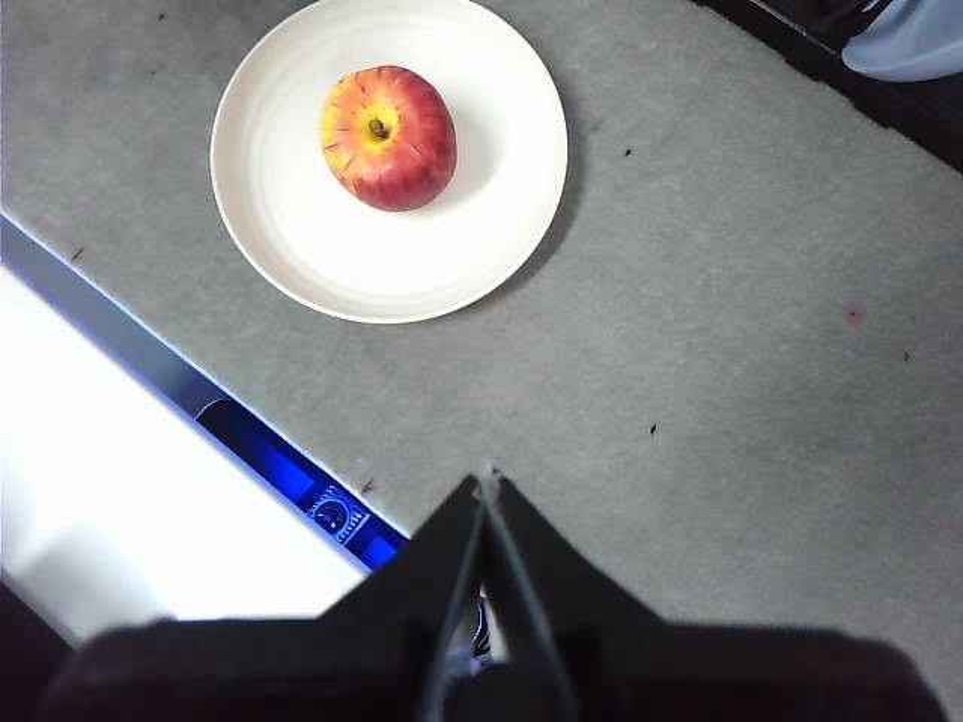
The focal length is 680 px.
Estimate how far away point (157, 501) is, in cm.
36.8
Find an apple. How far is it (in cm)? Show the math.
Position in the image: (385, 121)
Edges: (324, 153), (452, 125)
Size in the image = √((452 − 324)² + (153 − 125)²) = 131 px
Real size ≈ 6.7 cm
Depth = focal length × real size ÷ size in the image = 680 × 6.7 ÷ 131 = 34.8 cm
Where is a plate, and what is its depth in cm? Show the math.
Position in the image: (355, 262)
Edges: (211, 161), (566, 161)
Size in the image = 566 − 211 = 355 px
Real size ≈ 19.9 cm
Depth = focal length × real size ÷ size in the image = 680 × 19.9 ÷ 355 = 38.1 cm
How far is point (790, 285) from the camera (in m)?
0.392
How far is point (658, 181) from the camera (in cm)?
40.3
